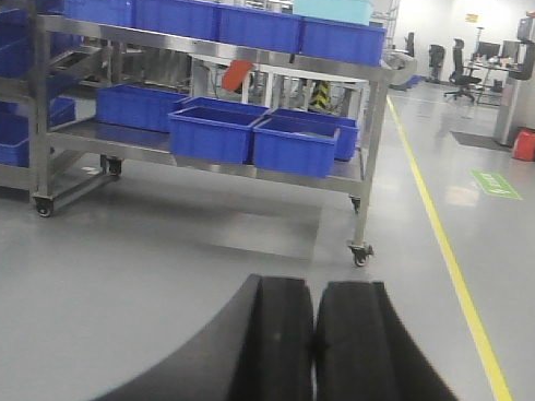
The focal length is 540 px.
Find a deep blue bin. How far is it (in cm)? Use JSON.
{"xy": [332, 40], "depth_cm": 216.9}
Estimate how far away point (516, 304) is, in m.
2.236
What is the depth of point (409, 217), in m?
3.022
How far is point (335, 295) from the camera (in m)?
0.099
